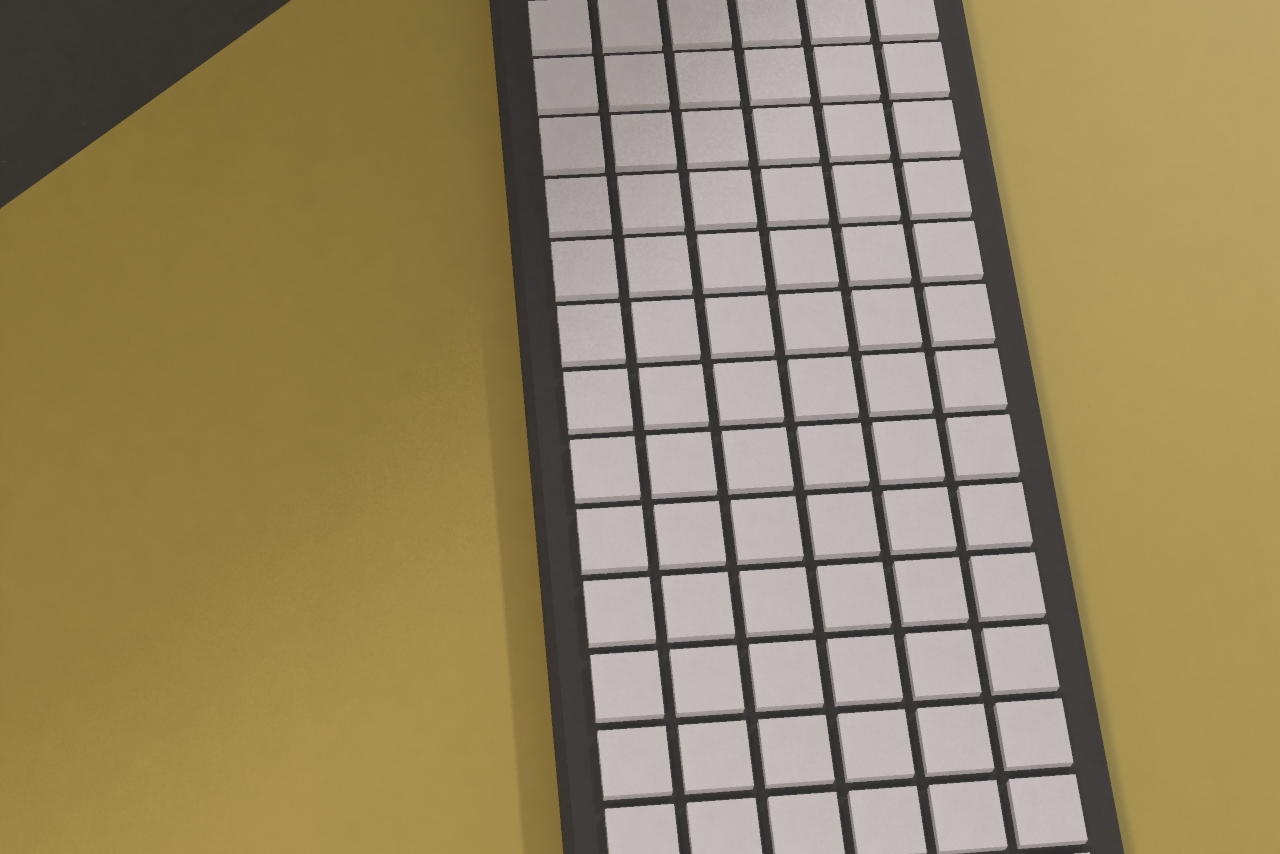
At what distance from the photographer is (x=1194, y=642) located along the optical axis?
62.1cm

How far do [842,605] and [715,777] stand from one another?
2.13 inches

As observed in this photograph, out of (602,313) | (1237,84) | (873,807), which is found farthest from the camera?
(1237,84)

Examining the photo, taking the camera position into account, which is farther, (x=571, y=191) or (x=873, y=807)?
(x=571, y=191)

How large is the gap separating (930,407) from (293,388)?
16.2cm

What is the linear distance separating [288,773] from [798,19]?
0.247 meters

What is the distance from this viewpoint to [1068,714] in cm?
59.5

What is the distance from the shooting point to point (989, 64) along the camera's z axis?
0.697 metres

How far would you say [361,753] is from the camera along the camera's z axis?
59.4cm

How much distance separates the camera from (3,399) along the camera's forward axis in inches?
24.79

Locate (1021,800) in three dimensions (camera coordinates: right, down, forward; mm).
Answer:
(89, 87, 582)

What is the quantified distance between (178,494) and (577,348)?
10.6cm

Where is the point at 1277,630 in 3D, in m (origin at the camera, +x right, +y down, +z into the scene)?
(0.159, 0.051, 0.624)

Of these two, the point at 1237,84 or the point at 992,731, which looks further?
the point at 1237,84

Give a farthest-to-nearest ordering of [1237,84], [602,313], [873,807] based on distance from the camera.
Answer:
1. [1237,84]
2. [602,313]
3. [873,807]

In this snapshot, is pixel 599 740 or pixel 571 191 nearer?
pixel 599 740

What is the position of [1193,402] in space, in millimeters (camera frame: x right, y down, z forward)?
(145, -6, 652)

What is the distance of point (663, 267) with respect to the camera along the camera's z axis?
640 mm

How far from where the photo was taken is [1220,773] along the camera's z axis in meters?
0.606

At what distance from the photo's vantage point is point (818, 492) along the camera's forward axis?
2.026ft

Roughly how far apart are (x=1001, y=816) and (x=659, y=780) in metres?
0.080

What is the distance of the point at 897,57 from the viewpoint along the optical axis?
0.675m

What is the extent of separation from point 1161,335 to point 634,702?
18.1 centimetres
